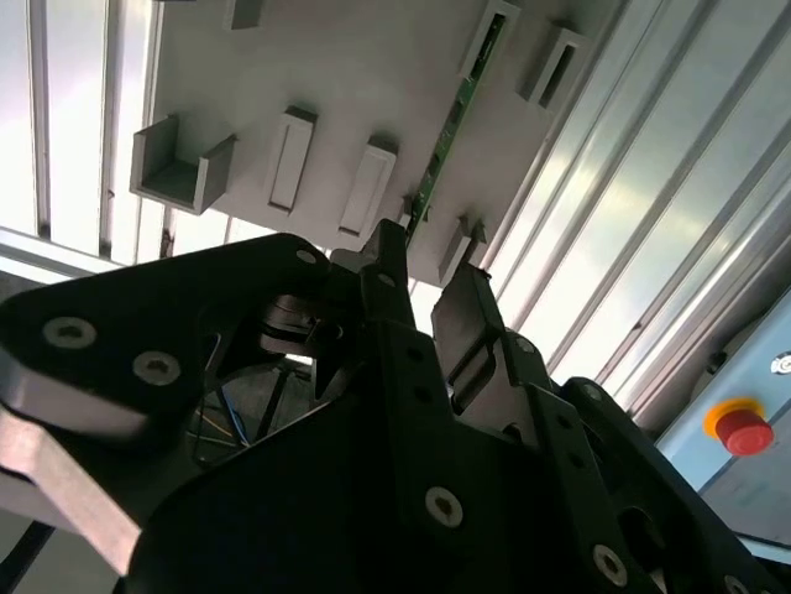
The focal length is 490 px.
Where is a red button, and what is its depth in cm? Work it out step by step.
Pixel: (745, 433)
Edge pixels: (728, 449), (759, 417)
Span in pixels = sqrt((759 - 728)^2 + (449 - 417)^2) = 45 px
Real span: about 2.7 cm
Depth = focal length * real span / span in pixels = 490 * 2.7 / 45 = 29.4 cm
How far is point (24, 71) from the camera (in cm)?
26.8
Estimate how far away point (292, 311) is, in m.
0.110
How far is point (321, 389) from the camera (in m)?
0.110
